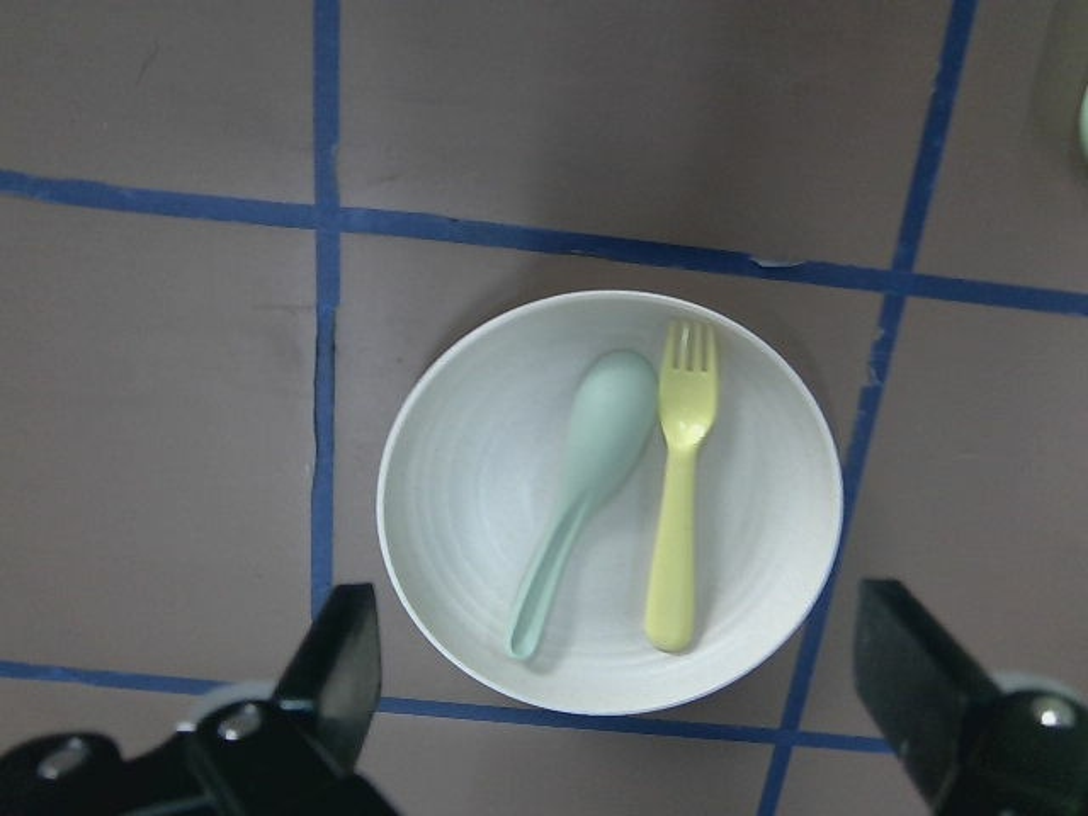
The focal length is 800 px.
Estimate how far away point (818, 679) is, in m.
0.40
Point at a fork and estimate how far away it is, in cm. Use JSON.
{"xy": [685, 391], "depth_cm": 33.6}
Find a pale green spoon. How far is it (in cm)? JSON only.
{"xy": [614, 412], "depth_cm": 33.2}
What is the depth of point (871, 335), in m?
0.34
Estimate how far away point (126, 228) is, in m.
0.32
